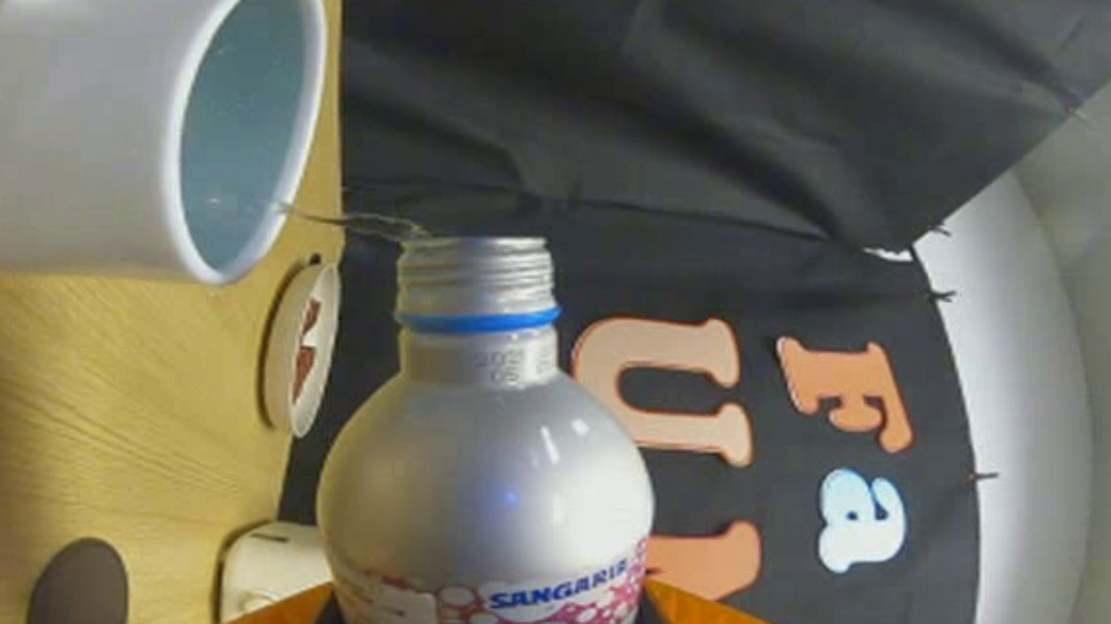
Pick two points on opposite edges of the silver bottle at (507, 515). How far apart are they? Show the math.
Actual size: about 6.0 cm
Edges: (318, 515), (652, 515)
Size in the image = 652 - 318 = 334 px
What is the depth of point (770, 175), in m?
0.909
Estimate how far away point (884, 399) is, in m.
0.961
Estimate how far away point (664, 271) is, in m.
1.001
